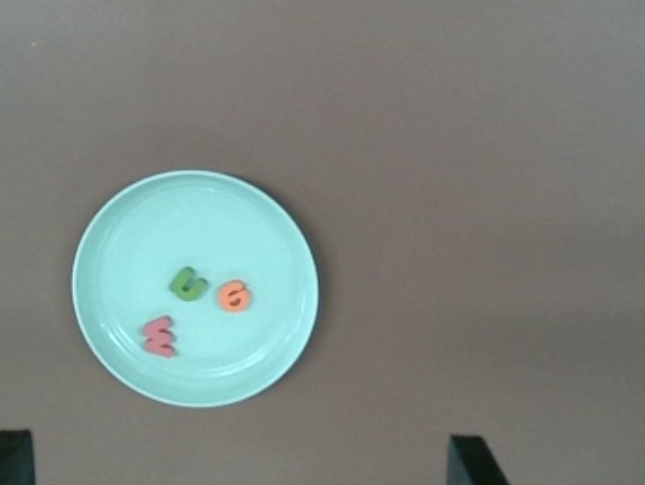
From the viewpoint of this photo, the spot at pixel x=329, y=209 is 58 cm away.
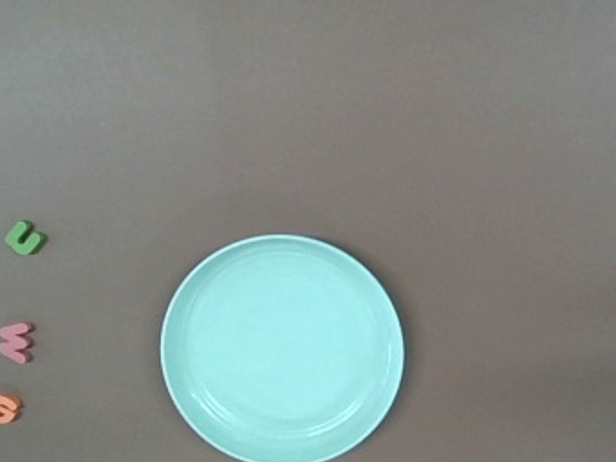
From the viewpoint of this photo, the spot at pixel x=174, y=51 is 57 cm away.
